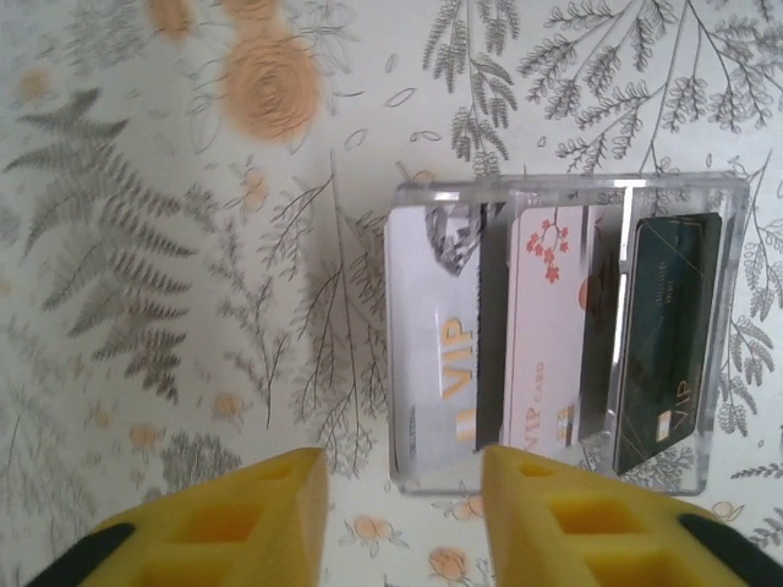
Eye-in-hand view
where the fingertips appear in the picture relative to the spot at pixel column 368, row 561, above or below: above
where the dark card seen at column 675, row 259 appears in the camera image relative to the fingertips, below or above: above
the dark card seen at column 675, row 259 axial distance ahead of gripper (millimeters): 75
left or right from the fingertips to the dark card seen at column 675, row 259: right
